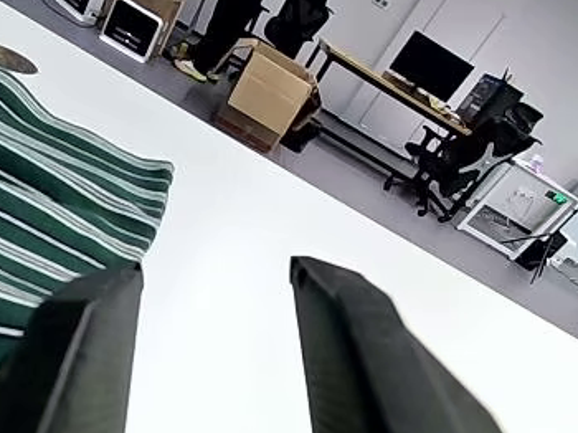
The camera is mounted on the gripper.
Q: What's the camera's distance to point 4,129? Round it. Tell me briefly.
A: Seen from the camera, point 4,129 lies at a depth of 29 centimeters.
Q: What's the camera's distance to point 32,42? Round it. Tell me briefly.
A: Seen from the camera, point 32,42 lies at a depth of 43 centimeters.
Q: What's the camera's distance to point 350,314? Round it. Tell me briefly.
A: Seen from the camera, point 350,314 lies at a depth of 7 centimeters.
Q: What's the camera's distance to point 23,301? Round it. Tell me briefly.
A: Seen from the camera, point 23,301 lies at a depth of 19 centimeters.
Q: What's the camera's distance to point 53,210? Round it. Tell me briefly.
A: Seen from the camera, point 53,210 lies at a depth of 26 centimeters.
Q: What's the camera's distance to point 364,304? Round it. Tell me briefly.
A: Seen from the camera, point 364,304 lies at a depth of 8 centimeters.
